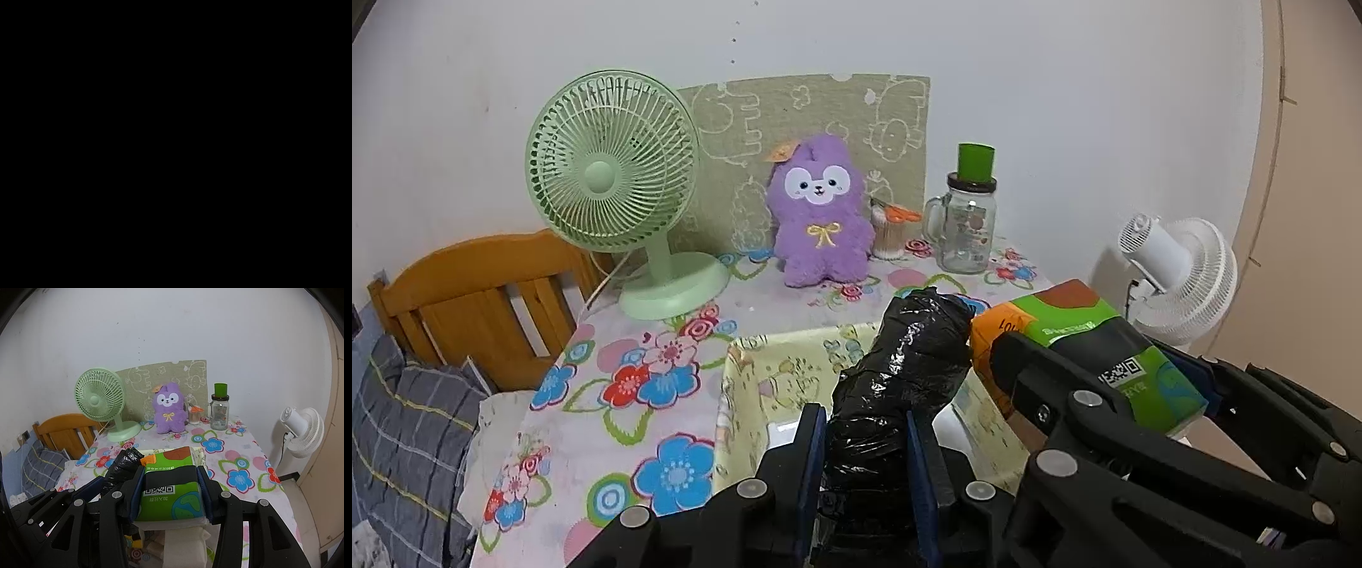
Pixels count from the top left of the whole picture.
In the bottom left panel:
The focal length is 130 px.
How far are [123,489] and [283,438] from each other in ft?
3.206

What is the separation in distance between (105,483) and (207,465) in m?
0.301

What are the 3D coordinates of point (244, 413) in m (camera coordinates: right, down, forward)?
(0.382, -0.113, 0.615)

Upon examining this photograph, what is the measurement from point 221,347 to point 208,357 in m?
0.082

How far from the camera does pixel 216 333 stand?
1.408ft

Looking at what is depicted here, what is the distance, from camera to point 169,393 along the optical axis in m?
0.541

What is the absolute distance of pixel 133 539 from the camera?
183 mm

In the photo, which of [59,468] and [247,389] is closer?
[247,389]

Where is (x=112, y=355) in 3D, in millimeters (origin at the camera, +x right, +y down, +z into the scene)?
(-282, -385, 513)

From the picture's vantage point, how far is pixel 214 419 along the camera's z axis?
1.646ft

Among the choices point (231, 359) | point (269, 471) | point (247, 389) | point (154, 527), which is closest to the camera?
point (154, 527)

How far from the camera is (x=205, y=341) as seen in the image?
0.458 metres

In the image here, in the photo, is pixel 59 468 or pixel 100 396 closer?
pixel 100 396

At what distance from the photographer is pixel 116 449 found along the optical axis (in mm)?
492

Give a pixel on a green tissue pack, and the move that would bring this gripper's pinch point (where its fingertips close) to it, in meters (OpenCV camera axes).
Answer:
[172, 482], offset (0.000, -0.003, -0.037)

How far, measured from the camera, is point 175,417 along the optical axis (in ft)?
1.708

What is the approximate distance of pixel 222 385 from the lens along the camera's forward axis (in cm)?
43.5

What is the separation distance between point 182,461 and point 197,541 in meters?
0.172
